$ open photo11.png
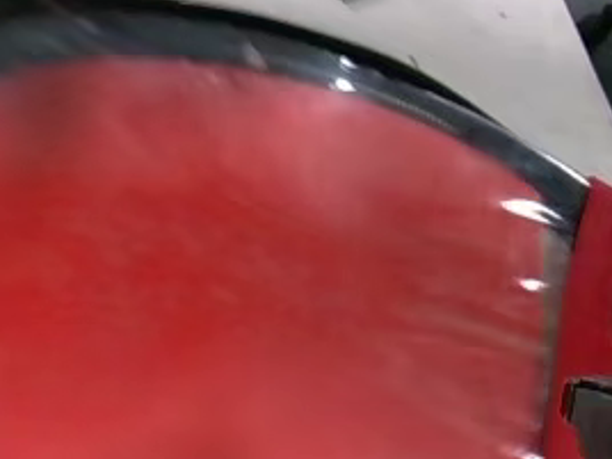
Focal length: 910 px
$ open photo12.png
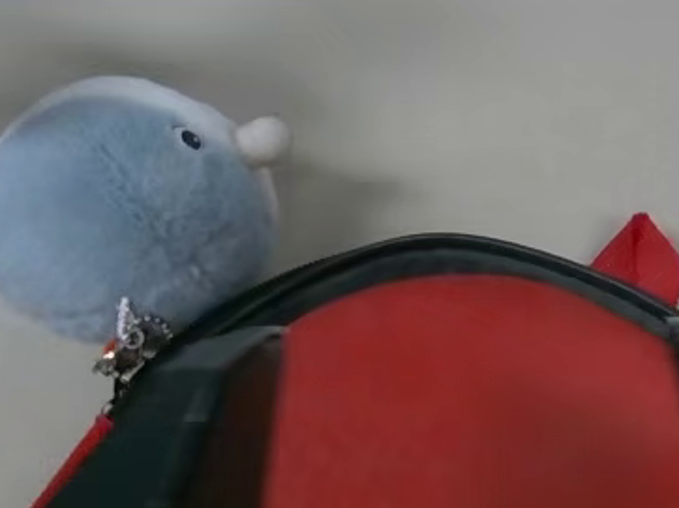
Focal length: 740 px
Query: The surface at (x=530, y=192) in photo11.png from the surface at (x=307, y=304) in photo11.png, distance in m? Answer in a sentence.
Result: distance from the surface at (x=530, y=192) in photo11.png to the surface at (x=307, y=304) in photo11.png is roughly 0.074 m
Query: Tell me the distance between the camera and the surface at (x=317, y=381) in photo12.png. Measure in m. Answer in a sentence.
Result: The surface at (x=317, y=381) in photo12.png lies at roughly 0.168 m from the camera.
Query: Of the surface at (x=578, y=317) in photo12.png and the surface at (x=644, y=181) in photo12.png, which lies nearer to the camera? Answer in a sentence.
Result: Between the surface at (x=644, y=181) in photo12.png and the surface at (x=578, y=317) in photo12.png, the nearer to the camera turns out to be the surface at (x=578, y=317) in photo12.png.
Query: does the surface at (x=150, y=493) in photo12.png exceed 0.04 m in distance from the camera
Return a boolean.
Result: true
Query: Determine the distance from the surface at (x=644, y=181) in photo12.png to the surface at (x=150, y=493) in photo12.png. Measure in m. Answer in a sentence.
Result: In the real scene, the surface at (x=644, y=181) in photo12.png and the surface at (x=150, y=493) in photo12.png are separated by 0.167 m, point to point.
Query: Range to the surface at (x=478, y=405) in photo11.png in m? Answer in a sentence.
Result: The camera's distance to the surface at (x=478, y=405) in photo11.png comes out to 0.188 m.
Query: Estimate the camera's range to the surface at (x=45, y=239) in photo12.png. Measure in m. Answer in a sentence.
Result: The depth of the surface at (x=45, y=239) in photo12.png is 0.170 m.
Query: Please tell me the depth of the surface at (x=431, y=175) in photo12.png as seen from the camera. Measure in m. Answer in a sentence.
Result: The surface at (x=431, y=175) in photo12.png is at a depth of 0.216 m.
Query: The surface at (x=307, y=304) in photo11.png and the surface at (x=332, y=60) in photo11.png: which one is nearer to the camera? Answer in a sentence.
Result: Checking the surface at (x=307, y=304) in photo11.png against the surface at (x=332, y=60) in photo11.png, the one with less depth is the surface at (x=307, y=304) in photo11.png.
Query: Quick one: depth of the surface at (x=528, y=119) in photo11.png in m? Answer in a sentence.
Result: The range from the camera to the surface at (x=528, y=119) in photo11.png is 0.266 m.
